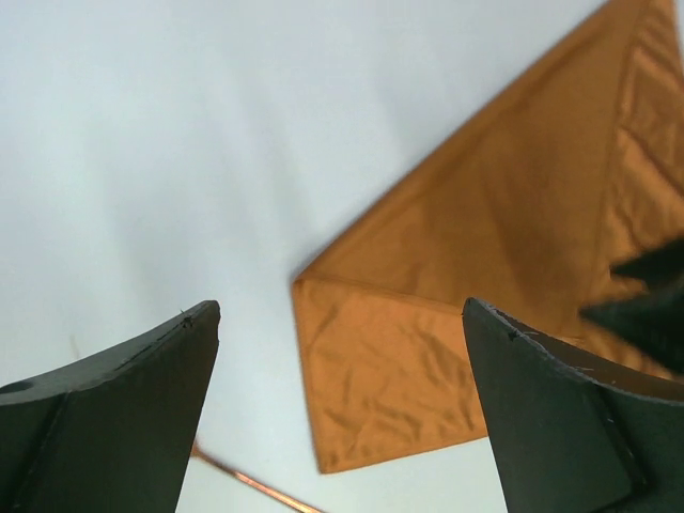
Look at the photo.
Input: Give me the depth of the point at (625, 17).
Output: ~46.8 centimetres
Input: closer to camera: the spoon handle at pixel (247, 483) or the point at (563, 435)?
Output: The point at (563, 435)
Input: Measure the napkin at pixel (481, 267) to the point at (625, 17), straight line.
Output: ~34.2 centimetres
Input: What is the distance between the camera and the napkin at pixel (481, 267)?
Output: ~40.8 centimetres
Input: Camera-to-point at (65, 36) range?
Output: ~35.1 centimetres
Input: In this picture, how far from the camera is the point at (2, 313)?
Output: ~32.4 centimetres
